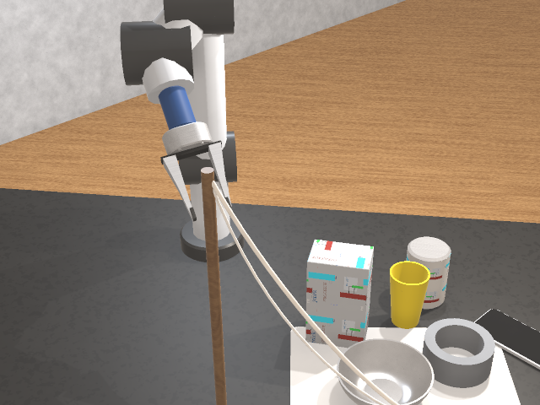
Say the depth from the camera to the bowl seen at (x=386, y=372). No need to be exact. 121cm
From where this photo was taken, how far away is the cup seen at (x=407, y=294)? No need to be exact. 125cm
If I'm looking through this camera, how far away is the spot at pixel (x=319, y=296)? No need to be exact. 122cm
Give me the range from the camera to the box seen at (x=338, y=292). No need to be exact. 121cm
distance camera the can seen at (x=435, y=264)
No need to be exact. 129cm
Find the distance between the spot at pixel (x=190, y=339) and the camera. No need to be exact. 129cm
